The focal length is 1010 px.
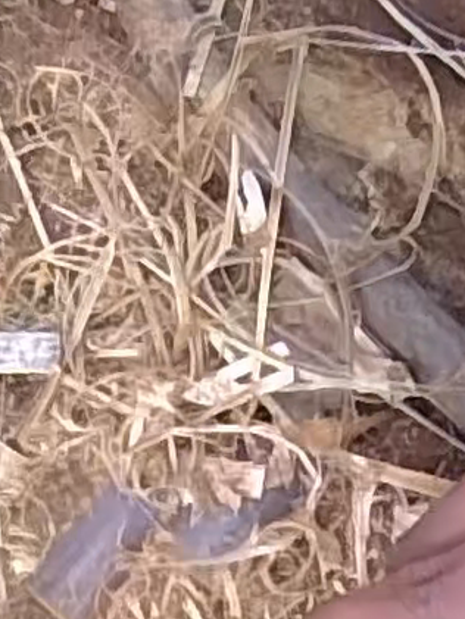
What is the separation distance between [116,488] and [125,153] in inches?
9.44

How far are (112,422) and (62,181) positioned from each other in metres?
0.186

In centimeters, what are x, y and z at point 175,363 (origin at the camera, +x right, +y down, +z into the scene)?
(-3.8, 3.6, 67.6)

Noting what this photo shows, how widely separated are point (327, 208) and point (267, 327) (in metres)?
0.091

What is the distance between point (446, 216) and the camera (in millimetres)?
725

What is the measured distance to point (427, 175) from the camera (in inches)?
27.90

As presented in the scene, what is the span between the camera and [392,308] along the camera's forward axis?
640 millimetres

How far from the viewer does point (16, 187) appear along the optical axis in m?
0.741

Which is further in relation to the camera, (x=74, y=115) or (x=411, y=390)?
(x=74, y=115)

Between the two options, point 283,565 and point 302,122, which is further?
point 302,122

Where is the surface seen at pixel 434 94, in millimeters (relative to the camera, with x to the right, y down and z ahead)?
(148, -158, 732)

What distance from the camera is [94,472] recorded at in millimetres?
687

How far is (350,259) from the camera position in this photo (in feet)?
2.104

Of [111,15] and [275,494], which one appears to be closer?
[275,494]

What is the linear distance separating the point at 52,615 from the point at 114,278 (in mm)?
223

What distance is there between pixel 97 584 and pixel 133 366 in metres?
0.139

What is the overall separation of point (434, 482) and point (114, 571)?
21.2 cm

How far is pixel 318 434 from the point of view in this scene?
660 millimetres

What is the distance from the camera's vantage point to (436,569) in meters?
0.230

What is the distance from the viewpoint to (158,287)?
0.676 meters

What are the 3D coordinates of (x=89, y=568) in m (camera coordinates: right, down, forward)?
(-0.091, 0.164, 0.653)
